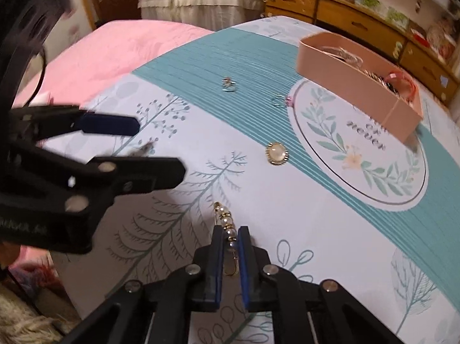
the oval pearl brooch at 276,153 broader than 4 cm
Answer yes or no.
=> No
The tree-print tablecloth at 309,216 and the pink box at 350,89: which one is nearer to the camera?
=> tree-print tablecloth
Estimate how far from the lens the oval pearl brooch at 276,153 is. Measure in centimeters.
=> 15.7
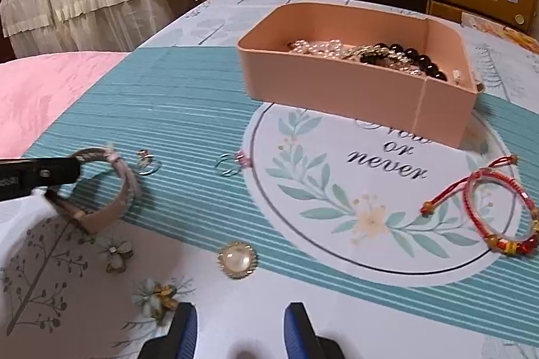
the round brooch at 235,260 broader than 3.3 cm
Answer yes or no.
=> No
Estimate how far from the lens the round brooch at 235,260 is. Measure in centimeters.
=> 16.9
